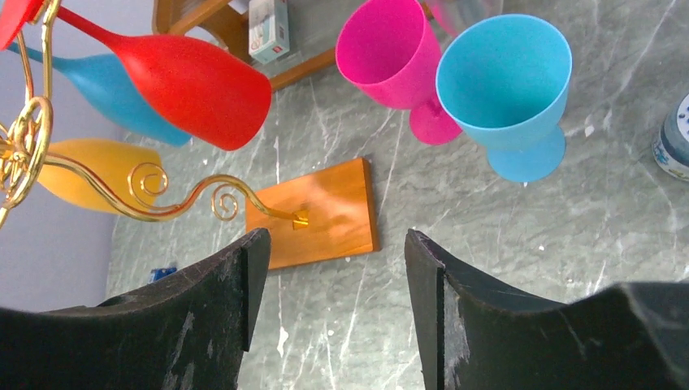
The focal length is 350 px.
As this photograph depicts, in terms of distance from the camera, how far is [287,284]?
496mm

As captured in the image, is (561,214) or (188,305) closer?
(188,305)

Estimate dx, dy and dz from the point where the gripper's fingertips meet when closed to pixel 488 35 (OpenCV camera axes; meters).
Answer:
(0.104, -0.131, 0.099)

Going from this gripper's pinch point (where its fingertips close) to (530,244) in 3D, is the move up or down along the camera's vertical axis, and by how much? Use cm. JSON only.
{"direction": "down", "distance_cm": 3.2}

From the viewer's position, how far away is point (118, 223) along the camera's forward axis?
0.778 metres

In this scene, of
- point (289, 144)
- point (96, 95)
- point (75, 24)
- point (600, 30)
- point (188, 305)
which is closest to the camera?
point (188, 305)

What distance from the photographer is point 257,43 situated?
0.551 m

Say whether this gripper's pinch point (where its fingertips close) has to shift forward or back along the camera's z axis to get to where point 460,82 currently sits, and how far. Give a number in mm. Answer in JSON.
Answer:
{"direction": "forward", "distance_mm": 122}

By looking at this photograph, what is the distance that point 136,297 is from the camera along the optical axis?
0.250ft

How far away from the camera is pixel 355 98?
1.629 feet

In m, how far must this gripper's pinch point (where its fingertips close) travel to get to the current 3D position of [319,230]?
0.313

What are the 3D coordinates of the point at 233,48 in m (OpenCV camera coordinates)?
(-0.202, -0.249, 0.603)

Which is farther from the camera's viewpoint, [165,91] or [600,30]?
[600,30]

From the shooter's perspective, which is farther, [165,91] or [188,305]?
[165,91]

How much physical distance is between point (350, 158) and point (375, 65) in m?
0.161

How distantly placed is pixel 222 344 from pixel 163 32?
0.526 metres

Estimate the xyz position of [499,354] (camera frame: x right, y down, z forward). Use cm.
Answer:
(2.4, 2.6, 5.7)

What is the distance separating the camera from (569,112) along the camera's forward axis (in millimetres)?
351

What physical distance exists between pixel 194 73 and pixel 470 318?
0.902 feet

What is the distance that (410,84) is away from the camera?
0.288 meters

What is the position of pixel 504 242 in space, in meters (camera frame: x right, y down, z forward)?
(0.157, 0.050, 0.360)

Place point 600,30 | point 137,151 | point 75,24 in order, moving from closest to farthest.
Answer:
point 75,24 → point 600,30 → point 137,151

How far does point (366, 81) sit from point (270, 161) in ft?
0.912

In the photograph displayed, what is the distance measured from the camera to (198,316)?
0.079 metres

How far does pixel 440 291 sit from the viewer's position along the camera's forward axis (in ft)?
0.295

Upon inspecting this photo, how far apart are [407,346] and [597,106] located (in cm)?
31.4

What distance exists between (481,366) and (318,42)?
0.559 metres
